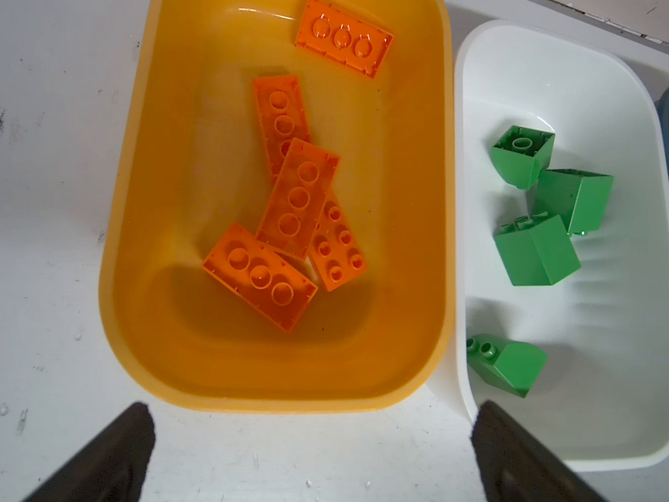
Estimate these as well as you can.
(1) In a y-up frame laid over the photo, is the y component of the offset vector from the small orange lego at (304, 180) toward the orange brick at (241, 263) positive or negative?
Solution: negative
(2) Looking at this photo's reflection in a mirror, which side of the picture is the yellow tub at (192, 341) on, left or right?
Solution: right
